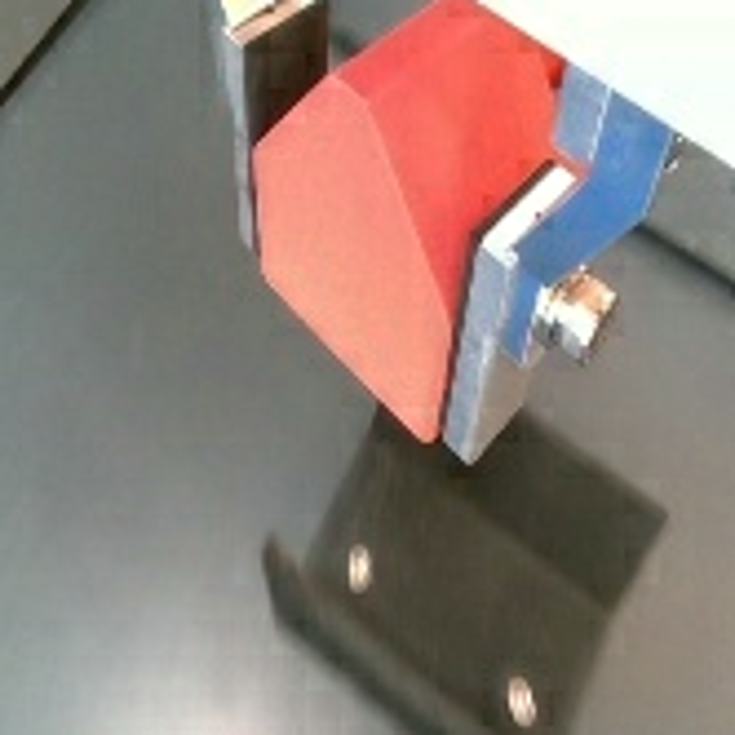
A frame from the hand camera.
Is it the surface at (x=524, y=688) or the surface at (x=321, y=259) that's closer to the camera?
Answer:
The surface at (x=321, y=259).
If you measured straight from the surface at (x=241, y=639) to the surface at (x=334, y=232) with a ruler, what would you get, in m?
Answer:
0.189 metres.
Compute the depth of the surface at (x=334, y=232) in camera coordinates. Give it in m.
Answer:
0.133 metres.
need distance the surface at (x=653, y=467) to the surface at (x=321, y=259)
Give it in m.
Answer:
0.236 metres.
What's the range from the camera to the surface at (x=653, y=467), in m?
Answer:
0.322 metres.
